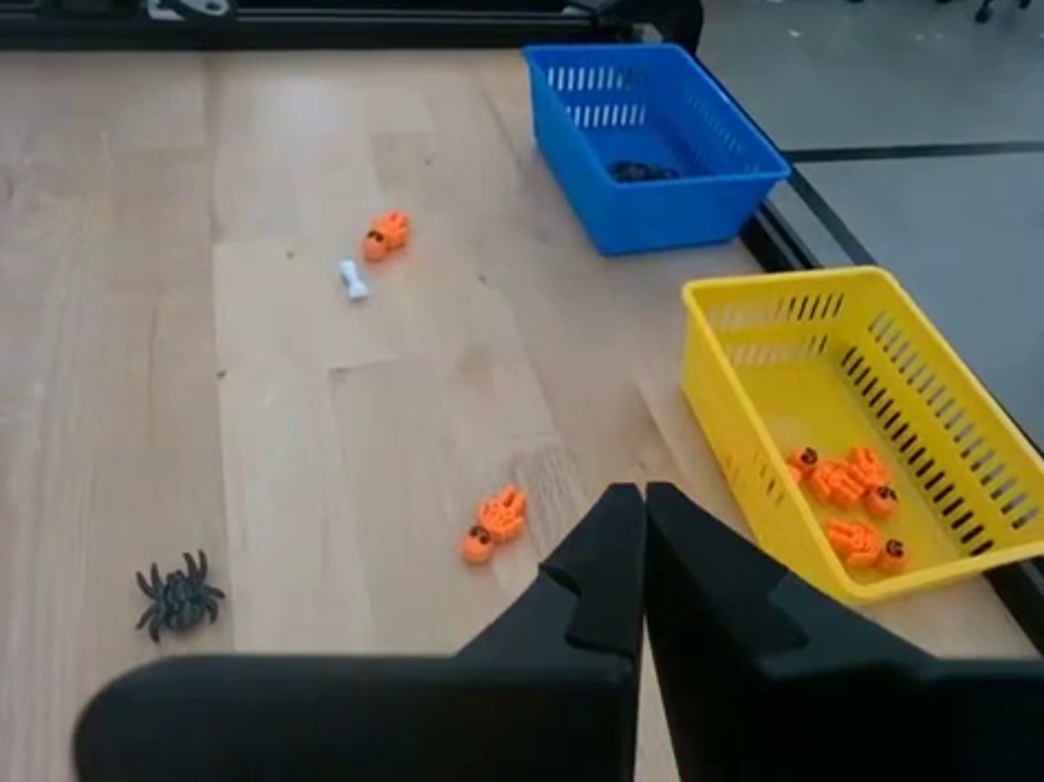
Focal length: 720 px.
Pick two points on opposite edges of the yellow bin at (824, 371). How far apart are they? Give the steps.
True span: about 15.4 cm
Edge pixels: (720, 281), (962, 576)
Apparent span = sqrt((962 - 720)^2 + (576 - 281)^2) = 382 px
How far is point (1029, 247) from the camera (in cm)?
207.6
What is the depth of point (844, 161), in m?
2.239
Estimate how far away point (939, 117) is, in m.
2.538
